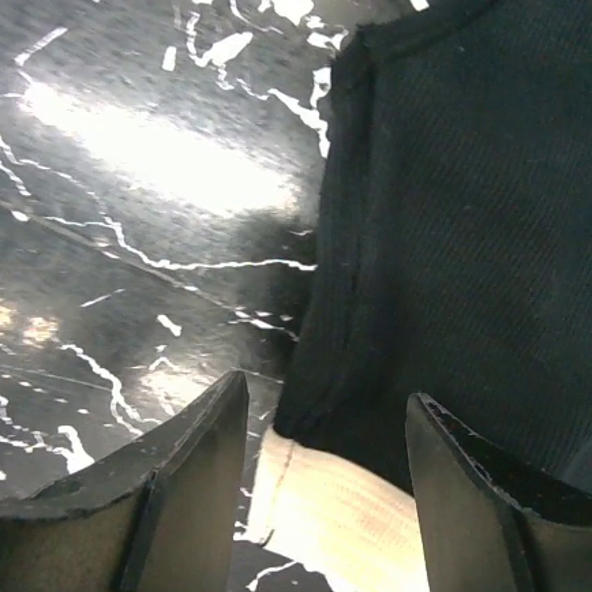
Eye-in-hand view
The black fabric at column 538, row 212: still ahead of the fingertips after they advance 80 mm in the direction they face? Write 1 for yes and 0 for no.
0
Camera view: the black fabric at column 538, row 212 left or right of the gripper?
right
